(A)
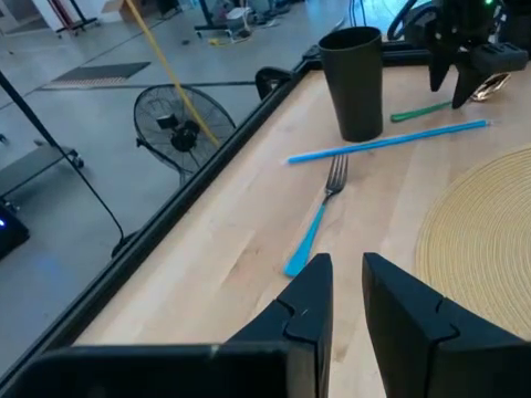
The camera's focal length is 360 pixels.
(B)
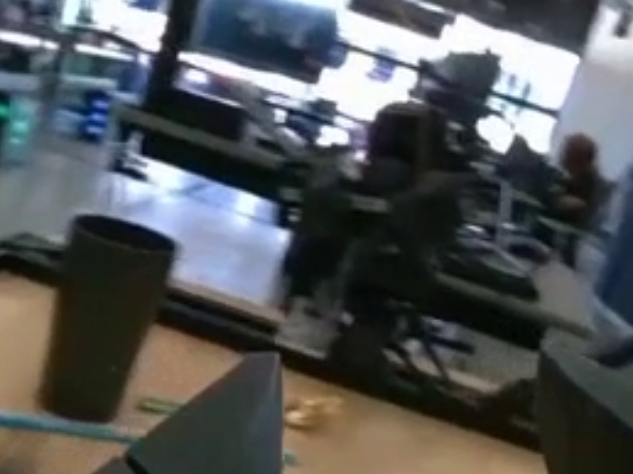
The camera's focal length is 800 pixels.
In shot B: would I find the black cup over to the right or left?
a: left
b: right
a
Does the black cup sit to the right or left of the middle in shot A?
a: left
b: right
b
